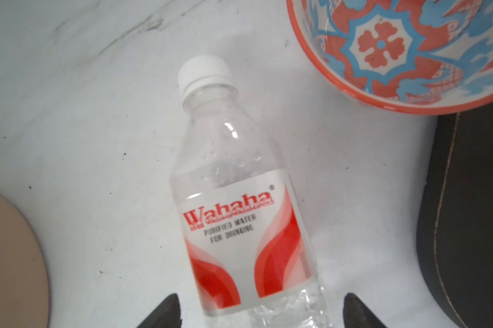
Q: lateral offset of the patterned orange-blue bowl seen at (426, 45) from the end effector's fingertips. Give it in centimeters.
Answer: I'd say 10.3 cm to the right.
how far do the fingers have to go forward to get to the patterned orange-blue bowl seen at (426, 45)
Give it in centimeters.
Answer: It's 9.5 cm.
